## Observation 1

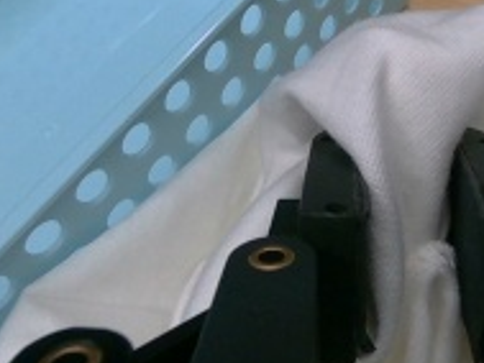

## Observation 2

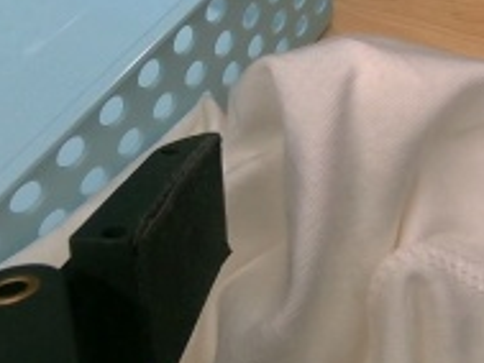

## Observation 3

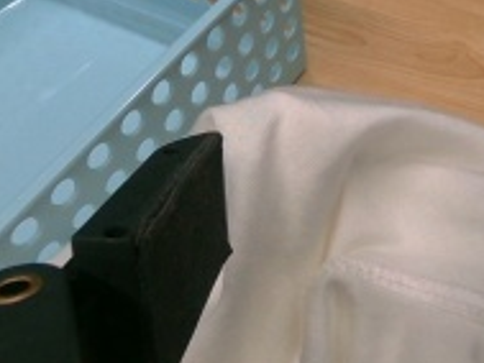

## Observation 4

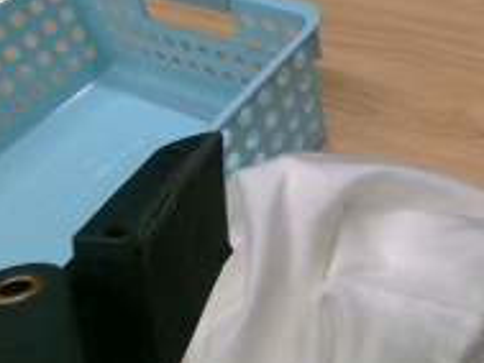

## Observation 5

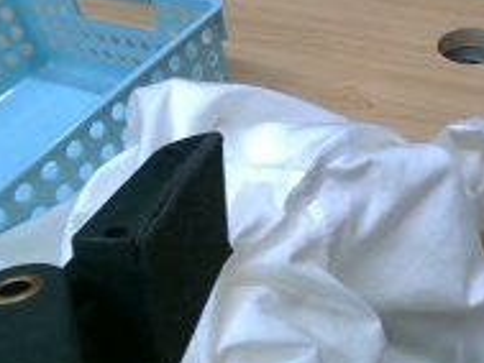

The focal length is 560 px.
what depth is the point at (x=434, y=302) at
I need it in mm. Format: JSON {"answer_mm": 204}
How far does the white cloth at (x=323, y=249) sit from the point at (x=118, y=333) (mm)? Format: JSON {"answer_mm": 122}
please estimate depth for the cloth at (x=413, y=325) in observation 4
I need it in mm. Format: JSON {"answer_mm": 142}
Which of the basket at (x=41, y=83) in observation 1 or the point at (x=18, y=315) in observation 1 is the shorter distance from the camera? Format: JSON {"answer": "point at (x=18, y=315) in observation 1"}
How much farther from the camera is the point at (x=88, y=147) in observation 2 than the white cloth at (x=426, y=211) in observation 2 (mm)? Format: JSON {"answer_mm": 71}
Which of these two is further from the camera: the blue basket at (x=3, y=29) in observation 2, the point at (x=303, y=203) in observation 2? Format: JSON {"answer": "blue basket at (x=3, y=29) in observation 2"}
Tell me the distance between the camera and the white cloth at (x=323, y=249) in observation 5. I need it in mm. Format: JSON {"answer_mm": 189}
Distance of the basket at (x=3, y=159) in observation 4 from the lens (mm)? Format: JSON {"answer_mm": 392}
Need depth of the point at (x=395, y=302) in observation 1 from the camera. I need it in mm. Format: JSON {"answer_mm": 85}
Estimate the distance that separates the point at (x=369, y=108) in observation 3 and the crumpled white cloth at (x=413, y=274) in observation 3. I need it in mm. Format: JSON {"answer_mm": 39}
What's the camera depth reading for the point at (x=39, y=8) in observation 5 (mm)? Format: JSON {"answer_mm": 450}
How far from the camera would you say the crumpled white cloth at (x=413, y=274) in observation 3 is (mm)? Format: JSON {"answer_mm": 115}
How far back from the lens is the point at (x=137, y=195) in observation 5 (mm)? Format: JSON {"answer_mm": 81}
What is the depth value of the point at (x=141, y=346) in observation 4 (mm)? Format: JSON {"answer_mm": 75}
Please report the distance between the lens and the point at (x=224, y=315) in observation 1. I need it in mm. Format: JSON {"answer_mm": 62}
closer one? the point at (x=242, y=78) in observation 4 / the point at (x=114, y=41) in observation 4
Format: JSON {"answer": "point at (x=242, y=78) in observation 4"}
